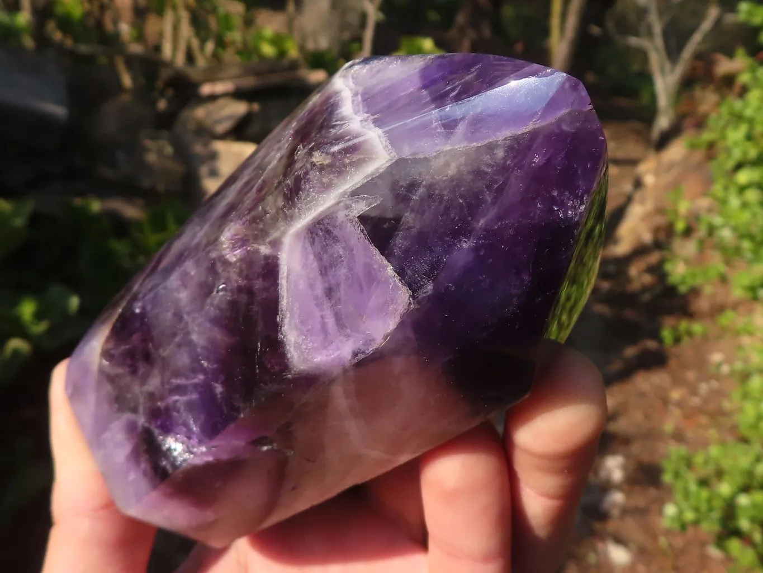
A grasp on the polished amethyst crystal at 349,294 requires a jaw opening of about 6 centimetres.
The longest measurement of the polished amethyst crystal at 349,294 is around 10 centimetres.
